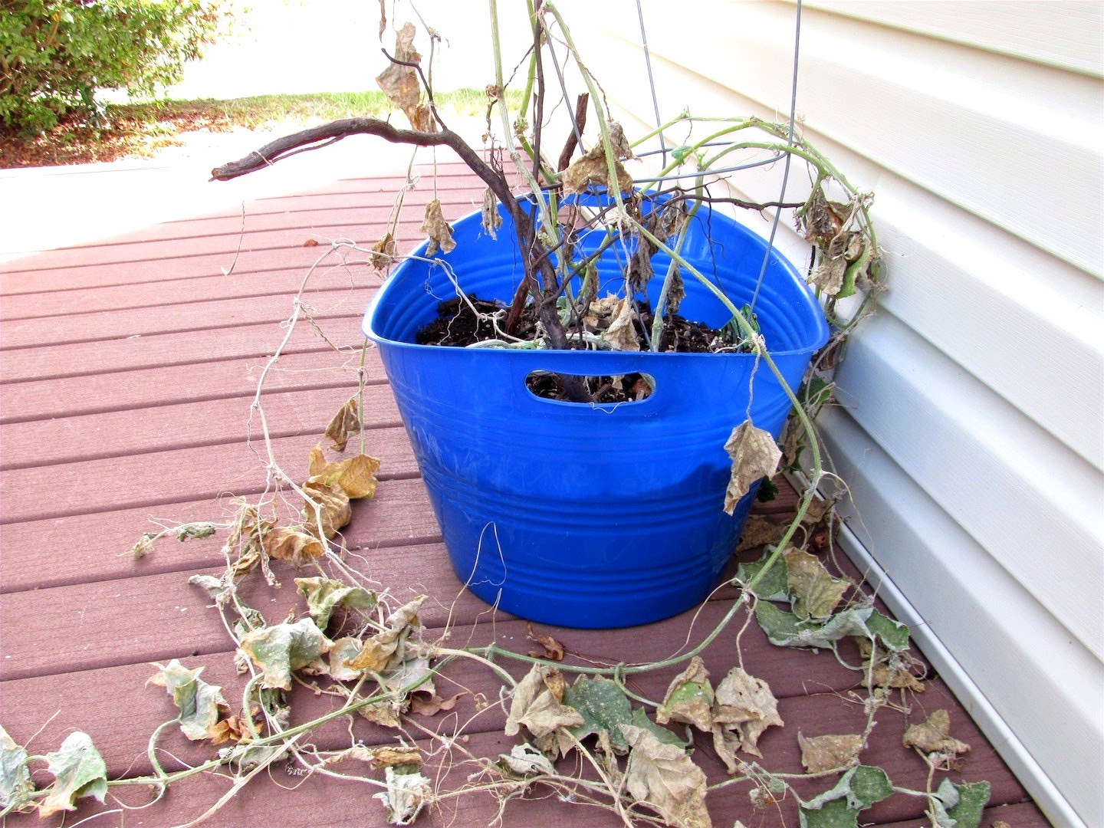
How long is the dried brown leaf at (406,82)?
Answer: About 77 mm.
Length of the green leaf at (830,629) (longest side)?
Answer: About 131 mm.
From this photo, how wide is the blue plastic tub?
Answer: About 358 mm.
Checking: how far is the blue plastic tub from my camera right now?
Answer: About 898 mm.
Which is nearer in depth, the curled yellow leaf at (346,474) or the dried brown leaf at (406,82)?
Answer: The dried brown leaf.
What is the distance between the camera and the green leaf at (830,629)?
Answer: About 993 mm.
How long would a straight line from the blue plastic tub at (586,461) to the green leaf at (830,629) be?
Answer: About 280 mm.
